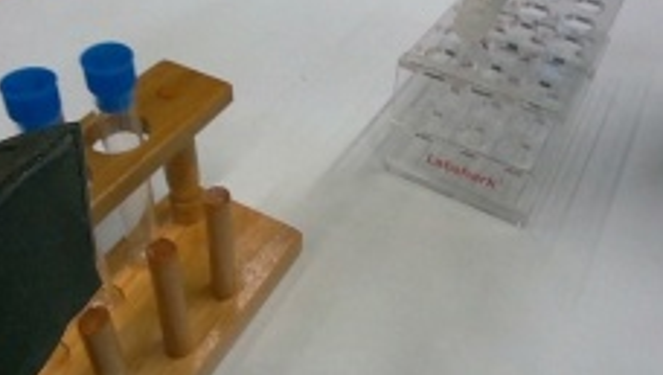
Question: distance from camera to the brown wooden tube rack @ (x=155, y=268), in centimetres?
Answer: 21 centimetres

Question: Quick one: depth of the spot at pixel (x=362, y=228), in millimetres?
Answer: 312 millimetres

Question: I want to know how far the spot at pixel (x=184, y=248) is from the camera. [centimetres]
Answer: 28 centimetres

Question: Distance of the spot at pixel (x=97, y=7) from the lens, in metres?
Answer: 0.45 metres

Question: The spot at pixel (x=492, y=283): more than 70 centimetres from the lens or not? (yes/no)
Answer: No

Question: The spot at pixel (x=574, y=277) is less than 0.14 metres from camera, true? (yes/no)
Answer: No

